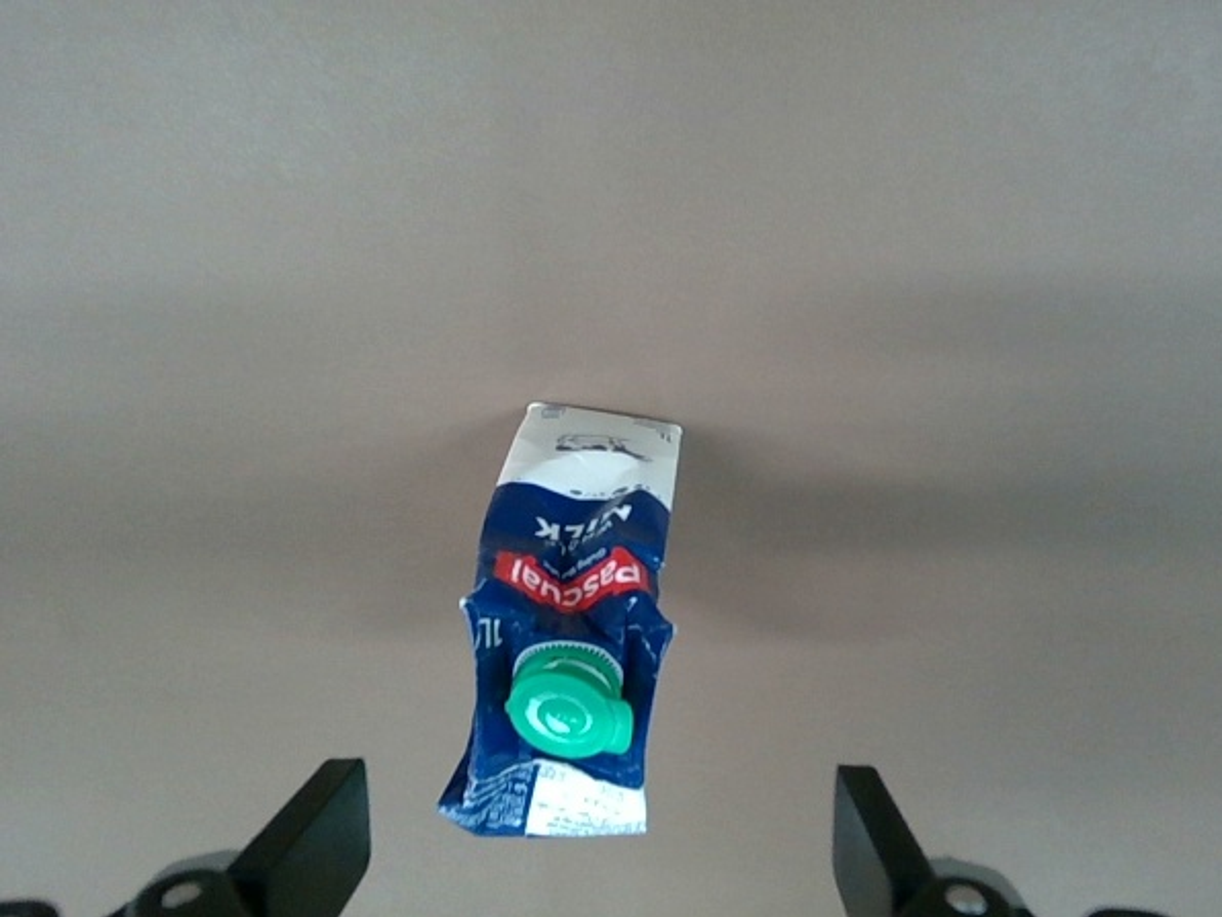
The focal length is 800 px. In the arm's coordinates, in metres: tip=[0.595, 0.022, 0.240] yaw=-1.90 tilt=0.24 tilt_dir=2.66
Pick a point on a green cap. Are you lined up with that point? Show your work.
Green cap: at (566, 708)
Spot straight below the gripper: (627, 637)
Error right in the picture ≈ -0.016 m
Error up in the picture ≈ -0.014 m
Picture right, in the arm's axes = (cos(yaw), sin(yaw)) = (cos(-1.90), sin(-1.90)) = (-0.323, -0.946)
Picture up, in the arm's axes = (-sin(yaw), cos(yaw)) = (0.946, -0.323)
Move = error right · picture right + error up · picture up = -0.016 · (-0.323, -0.946) + (-0.014) · (0.946, -0.323) = (-0.008, 0.020) m
Target = tip + move = (0.595, 0.022) + (-0.008, 0.020) = (0.587, 0.042) m
Length of the move = √((-0.008)² + 0.020²) = 0.022 m
Lined up (within 0.02 m)? 0.022 ≥ 0.02, so no
